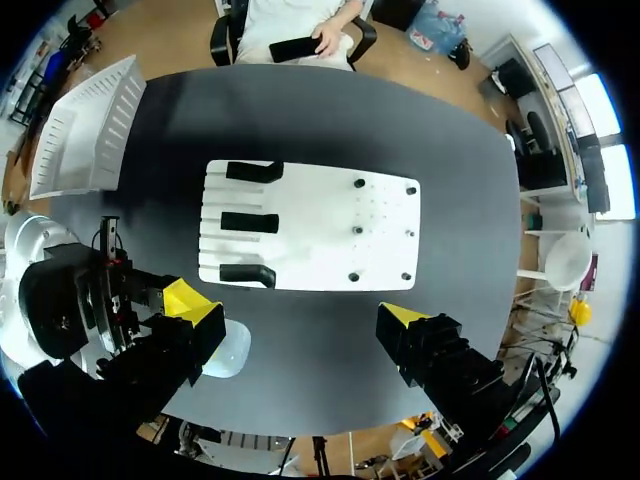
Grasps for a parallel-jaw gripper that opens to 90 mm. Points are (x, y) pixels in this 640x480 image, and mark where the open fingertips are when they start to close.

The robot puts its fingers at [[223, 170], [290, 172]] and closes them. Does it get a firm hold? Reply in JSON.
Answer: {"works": true}

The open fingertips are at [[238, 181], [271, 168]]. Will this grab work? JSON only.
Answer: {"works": false, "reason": "too_narrow"}

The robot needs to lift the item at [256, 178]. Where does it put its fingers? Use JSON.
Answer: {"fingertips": [[254, 191], [258, 158]]}

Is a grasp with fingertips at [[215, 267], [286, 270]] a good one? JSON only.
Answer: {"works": true}

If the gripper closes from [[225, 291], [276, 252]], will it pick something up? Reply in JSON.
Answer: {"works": false, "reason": "slips"}

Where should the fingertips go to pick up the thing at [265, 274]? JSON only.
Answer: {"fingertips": [[249, 288], [250, 255]]}

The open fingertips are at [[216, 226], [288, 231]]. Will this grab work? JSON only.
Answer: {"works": true}

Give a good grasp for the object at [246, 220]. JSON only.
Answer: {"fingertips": [[250, 240], [253, 205]]}

